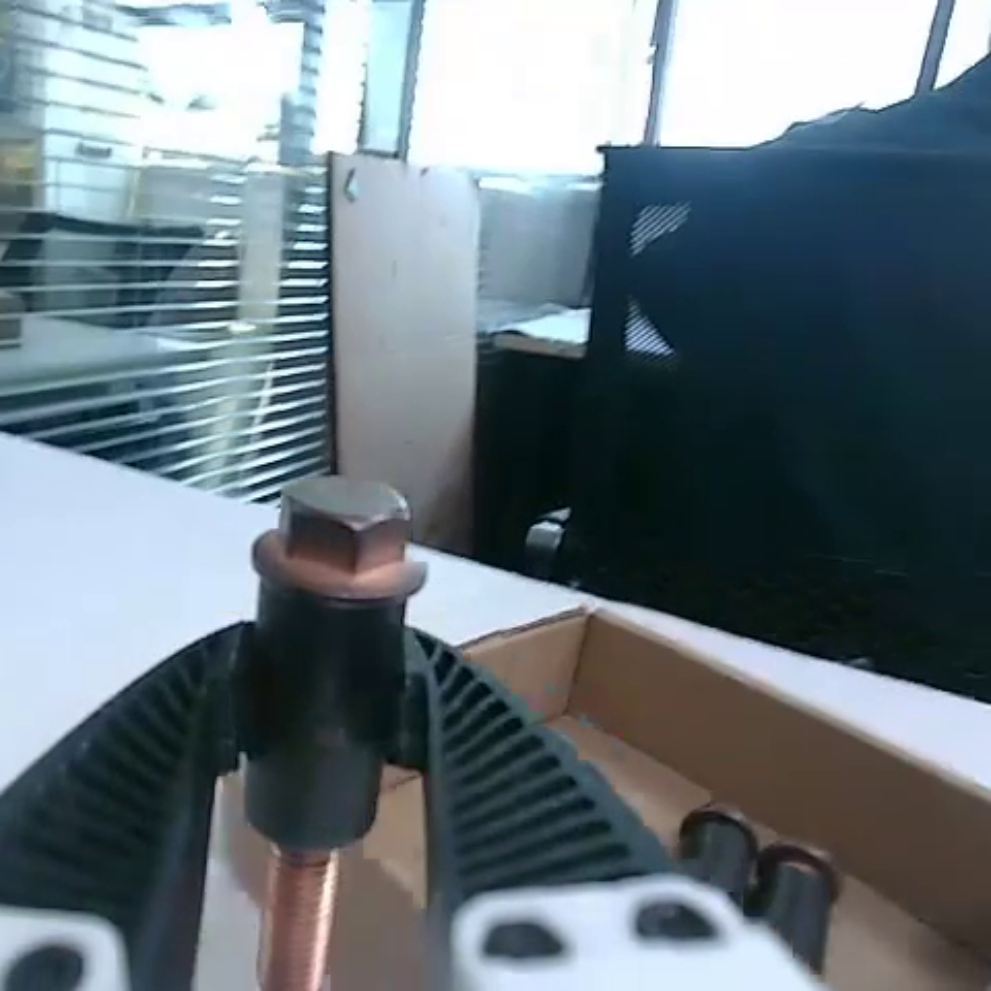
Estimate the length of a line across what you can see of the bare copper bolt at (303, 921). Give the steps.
Actual span: about 1.0 cm
Endpoints: (262, 917), (330, 924)
Apparent span = sqrt((330 - 262)^2 + (924 - 917)^2) = 68 px
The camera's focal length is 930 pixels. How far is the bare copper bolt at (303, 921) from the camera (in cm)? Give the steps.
Depth = focal length * actual span / apparent span = 930 * 1.0 / 68 = 13.7 cm
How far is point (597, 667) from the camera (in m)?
0.314
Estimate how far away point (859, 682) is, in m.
0.411
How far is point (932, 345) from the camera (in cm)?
58.2
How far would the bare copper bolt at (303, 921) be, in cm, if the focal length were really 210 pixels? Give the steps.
Depth = focal length * actual span / apparent span = 210 * 1.0 / 68 = 3.1 cm
